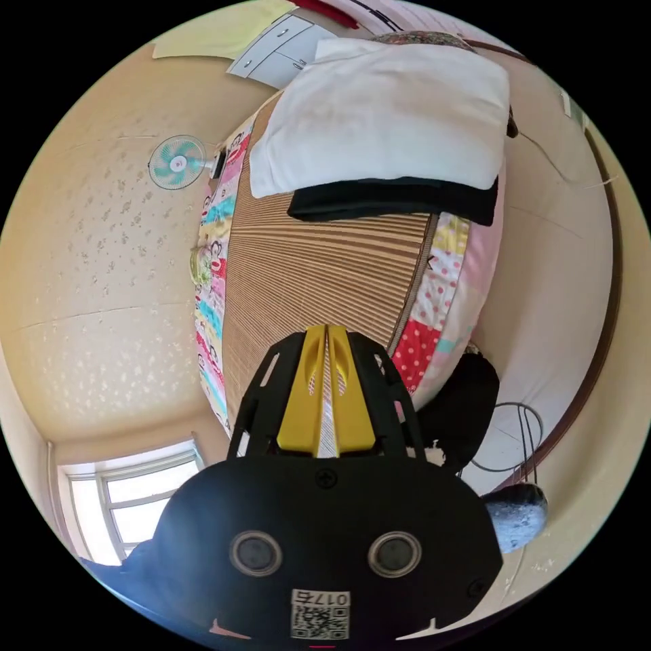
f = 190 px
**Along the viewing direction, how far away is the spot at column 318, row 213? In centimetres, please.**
28.1 cm.

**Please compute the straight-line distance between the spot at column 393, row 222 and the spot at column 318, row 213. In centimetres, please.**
13.2 cm.

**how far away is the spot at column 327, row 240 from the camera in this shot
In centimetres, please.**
29.8 cm.

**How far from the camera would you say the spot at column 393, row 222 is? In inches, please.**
8.5 in.

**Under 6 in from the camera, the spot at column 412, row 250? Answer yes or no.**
No.

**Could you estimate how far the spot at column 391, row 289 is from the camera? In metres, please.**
0.235 m.

